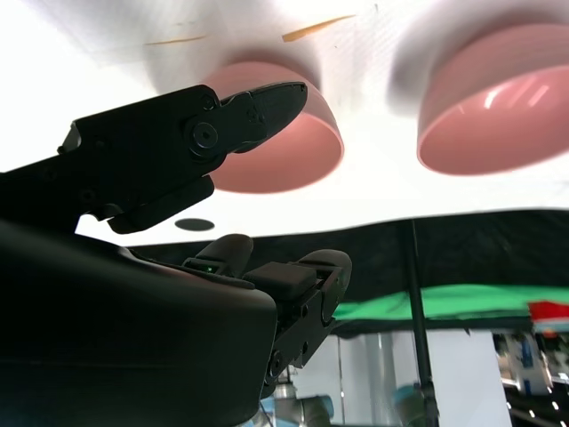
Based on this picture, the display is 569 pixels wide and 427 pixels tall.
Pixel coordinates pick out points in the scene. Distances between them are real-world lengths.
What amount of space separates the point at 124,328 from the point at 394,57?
0.242 m

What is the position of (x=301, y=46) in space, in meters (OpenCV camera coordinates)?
(0.010, -0.110, 0.227)

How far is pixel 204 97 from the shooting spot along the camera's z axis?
0.309 feet

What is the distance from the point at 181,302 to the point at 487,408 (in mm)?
2097

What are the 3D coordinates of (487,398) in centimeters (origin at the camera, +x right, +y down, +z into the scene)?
(97.4, 89.0, 168.1)

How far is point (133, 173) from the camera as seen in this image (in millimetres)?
81

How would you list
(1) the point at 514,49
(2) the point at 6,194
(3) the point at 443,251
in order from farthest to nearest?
(3) the point at 443,251, (1) the point at 514,49, (2) the point at 6,194

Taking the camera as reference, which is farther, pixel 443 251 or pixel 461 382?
pixel 461 382

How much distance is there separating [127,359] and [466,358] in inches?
79.73

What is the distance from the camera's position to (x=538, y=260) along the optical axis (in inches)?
27.42

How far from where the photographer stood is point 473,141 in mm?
279

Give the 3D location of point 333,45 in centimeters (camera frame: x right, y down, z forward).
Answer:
(3.1, -11.1, 22.8)

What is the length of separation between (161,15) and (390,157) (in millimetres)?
250

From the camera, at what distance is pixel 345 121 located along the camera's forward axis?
304 mm

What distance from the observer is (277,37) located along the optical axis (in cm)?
22.0

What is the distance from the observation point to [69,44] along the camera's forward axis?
217 mm

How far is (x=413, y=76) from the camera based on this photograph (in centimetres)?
25.5

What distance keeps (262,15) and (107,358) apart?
0.204 metres

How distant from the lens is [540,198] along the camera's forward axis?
0.482 m

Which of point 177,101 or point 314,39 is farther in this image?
point 314,39

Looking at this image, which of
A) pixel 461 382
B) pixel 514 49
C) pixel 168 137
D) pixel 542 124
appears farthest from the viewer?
pixel 461 382

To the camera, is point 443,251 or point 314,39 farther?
point 443,251

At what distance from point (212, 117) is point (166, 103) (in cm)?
1.4
